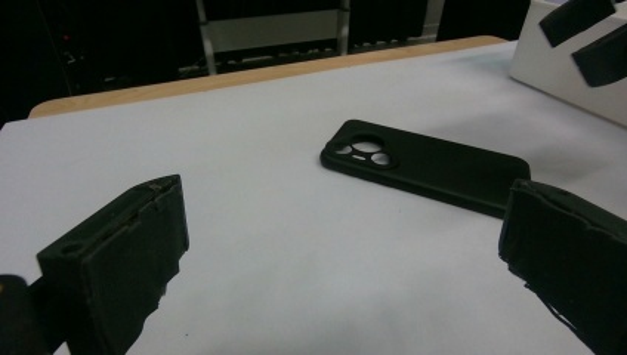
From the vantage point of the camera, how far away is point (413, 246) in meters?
0.210

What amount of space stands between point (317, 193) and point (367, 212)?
4.2 cm

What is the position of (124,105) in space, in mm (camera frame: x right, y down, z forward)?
(-211, -81, 357)

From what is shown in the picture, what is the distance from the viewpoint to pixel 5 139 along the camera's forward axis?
0.299 m

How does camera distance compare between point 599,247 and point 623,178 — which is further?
point 623,178

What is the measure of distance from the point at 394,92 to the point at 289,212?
0.238m

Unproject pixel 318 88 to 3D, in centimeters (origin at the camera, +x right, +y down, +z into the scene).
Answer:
(0.6, -11.2, 39.9)

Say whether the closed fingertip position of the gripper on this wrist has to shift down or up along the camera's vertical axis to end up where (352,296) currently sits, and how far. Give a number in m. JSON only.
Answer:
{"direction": "down", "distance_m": 0.060}

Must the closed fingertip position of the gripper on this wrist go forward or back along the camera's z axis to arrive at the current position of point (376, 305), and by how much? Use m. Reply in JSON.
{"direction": "forward", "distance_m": 0.064}

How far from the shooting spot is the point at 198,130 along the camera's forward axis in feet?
1.039

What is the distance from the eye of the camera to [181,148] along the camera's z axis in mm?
294

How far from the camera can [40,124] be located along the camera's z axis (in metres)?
0.321

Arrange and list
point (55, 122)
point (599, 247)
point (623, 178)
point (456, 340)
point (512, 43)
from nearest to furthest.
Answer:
point (599, 247) → point (456, 340) → point (623, 178) → point (55, 122) → point (512, 43)

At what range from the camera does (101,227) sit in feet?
0.202

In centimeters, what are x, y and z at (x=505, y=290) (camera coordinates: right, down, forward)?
(11.1, 6.6, 18.6)

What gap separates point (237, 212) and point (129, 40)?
5.530 ft

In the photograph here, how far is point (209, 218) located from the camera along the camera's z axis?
0.745ft

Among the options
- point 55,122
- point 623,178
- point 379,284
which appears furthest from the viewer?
point 55,122

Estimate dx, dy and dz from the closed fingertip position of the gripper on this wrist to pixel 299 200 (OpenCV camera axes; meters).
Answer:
(-0.020, 0.009, 0.129)

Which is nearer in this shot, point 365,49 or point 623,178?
point 623,178

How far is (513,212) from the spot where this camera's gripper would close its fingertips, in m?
0.053

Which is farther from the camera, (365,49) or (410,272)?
(365,49)

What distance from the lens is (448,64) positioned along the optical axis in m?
0.473

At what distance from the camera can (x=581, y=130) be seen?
0.330 m

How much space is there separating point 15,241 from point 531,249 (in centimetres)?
27.9

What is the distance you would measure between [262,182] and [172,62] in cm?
151.6

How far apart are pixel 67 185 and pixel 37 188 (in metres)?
0.021
